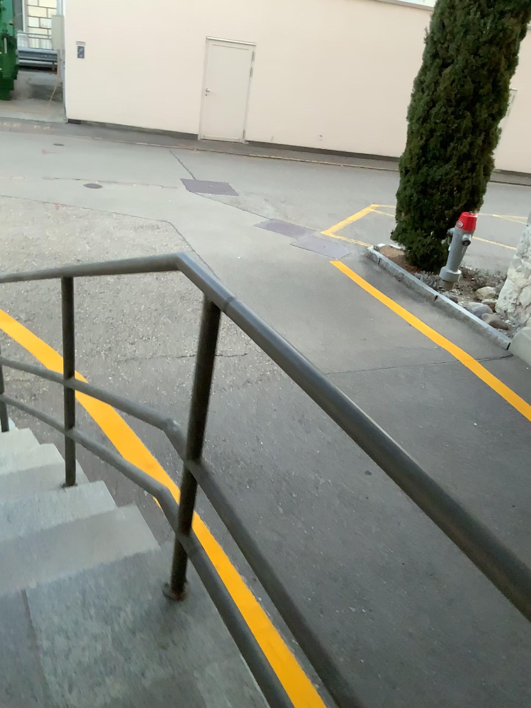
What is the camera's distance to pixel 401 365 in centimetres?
484

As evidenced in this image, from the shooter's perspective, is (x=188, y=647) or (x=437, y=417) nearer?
(x=188, y=647)

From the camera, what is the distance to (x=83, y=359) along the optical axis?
441 cm

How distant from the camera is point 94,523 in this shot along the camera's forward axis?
2.03 m

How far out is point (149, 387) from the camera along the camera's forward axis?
13.4 feet

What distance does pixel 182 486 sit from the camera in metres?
1.44

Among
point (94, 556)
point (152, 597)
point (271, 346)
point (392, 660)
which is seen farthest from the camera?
point (392, 660)

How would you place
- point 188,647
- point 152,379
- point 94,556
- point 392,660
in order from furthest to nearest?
point 152,379
point 392,660
point 94,556
point 188,647

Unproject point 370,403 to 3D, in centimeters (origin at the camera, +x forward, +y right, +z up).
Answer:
(428, 77, -42)

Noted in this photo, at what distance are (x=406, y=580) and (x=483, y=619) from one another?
38cm

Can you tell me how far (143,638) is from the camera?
4.89 ft

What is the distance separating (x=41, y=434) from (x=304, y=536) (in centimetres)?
161

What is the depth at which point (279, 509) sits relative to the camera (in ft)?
10.6

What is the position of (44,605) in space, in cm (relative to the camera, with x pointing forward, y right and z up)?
(154, -57, -68)

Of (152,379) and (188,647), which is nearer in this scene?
(188,647)

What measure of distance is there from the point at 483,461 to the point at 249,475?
1572 millimetres

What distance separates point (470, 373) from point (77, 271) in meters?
3.93

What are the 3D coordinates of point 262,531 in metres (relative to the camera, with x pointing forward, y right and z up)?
(3.04, -0.01, -0.95)

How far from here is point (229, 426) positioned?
12.6ft

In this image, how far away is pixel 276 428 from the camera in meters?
3.86

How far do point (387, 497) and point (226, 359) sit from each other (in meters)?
1.69

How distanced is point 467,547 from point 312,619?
7.04 ft
